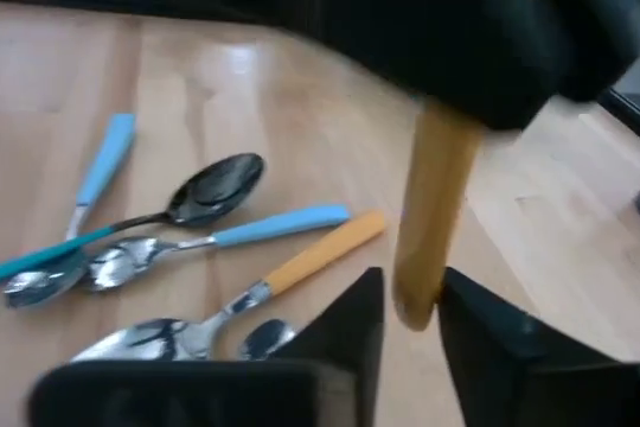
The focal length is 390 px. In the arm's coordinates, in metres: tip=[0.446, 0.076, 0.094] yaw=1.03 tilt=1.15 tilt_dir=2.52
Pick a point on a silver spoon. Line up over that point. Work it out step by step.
Silver spoon: at (162, 338)
Where the gripper would land: (357, 405)
Error right in the image ≈ -0.090 m
Error up in the image ≈ 0.016 m
Image right, in the arm's axes = (cos(yaw), sin(yaw)) = (cos(1.03), sin(1.03)) = (0.515, 0.857)
Image up, in the arm's axes = (-sin(yaw), cos(yaw)) = (-0.857, 0.515)
Move = error right * image right + error up * image up = -0.090 * (0.515, 0.857) + 0.016 * (-0.857, 0.515) = (-0.060, -0.069) m
Target = tip + move = (0.446, 0.076) + (-0.060, -0.069) = (0.386, 0.007) m
Length of the move = sqrt((-0.060)^2 + (-0.069)^2) = 0.091 m
Lined up before the move (within 0.02 m)? 0.091 >= 0.02, so no
